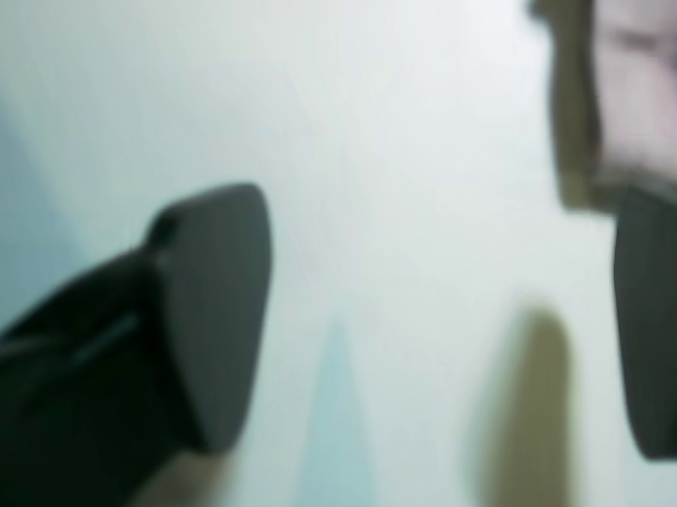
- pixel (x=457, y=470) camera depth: 14.2 centimetres.
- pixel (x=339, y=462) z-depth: 14.6 centimetres.
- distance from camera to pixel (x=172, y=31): 15.6 centimetres.
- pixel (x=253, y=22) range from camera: 15.4 centimetres.
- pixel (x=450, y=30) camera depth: 14.8 centimetres.
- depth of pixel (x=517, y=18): 14.5 centimetres.
